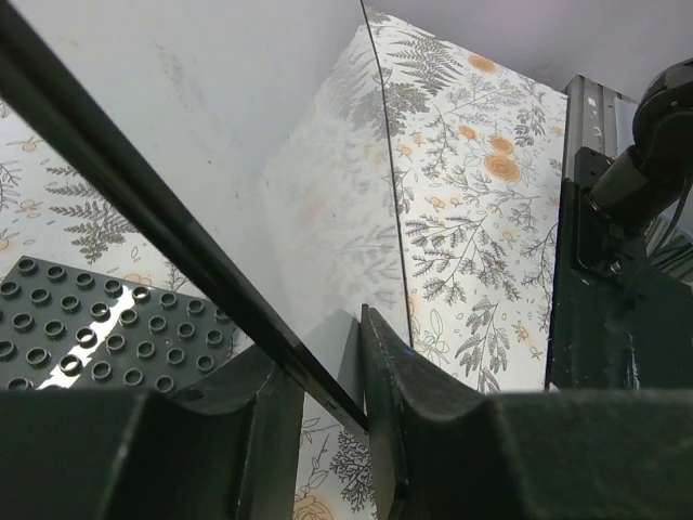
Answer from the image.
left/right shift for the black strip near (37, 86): Left: 0.030 meters
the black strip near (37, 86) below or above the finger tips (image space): Above
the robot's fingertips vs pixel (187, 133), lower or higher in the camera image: Lower
